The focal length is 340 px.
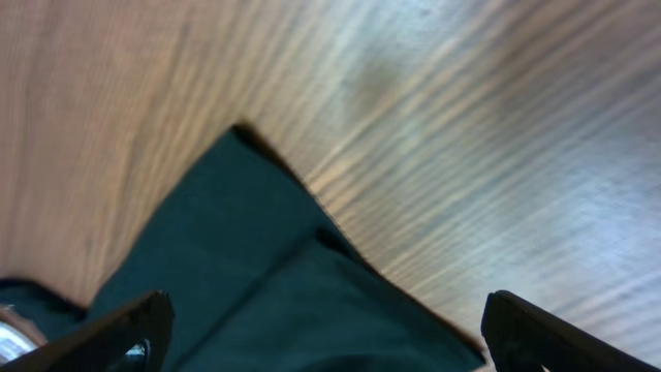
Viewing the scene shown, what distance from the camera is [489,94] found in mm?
164

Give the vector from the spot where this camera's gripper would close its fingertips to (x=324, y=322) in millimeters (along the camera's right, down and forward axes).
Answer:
(-2, 74, 168)

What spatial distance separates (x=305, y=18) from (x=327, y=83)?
35 millimetres

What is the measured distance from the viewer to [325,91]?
19.1 cm

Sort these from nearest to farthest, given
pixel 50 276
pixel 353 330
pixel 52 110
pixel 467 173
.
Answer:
1. pixel 467 173
2. pixel 353 330
3. pixel 52 110
4. pixel 50 276

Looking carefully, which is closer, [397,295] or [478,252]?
[478,252]

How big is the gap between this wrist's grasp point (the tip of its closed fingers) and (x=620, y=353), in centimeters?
6.3

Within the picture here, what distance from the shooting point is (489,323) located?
9.4cm

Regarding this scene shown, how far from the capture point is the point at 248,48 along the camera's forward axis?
195 millimetres

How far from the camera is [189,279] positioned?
12.06 inches

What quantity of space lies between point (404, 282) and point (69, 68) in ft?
0.957

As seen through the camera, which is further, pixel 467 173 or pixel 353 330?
pixel 353 330

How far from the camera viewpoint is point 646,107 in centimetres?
14.5

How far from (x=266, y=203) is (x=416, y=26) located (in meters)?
0.146

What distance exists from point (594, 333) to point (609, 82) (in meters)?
0.150

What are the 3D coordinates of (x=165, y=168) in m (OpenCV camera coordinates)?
(-0.126, -0.012, 0.260)

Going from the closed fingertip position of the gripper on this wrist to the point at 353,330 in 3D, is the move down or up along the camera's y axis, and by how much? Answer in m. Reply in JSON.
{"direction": "down", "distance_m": 0.075}

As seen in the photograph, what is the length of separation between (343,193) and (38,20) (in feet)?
0.823

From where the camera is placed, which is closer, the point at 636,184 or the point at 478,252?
the point at 636,184

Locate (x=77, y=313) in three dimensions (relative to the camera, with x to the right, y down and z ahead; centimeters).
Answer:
(-31.7, 16.4, 42.1)

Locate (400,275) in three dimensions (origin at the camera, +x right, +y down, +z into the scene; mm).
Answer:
(50, 62, 230)

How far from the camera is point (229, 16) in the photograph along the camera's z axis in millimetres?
190

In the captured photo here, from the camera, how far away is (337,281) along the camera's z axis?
9.26 inches

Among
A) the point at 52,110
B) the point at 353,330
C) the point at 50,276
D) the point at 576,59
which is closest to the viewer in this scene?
the point at 576,59

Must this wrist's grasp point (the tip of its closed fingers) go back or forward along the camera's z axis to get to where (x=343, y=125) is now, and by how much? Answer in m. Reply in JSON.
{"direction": "forward", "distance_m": 0.101}

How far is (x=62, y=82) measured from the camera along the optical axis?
0.844 feet

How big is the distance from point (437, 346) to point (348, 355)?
75mm
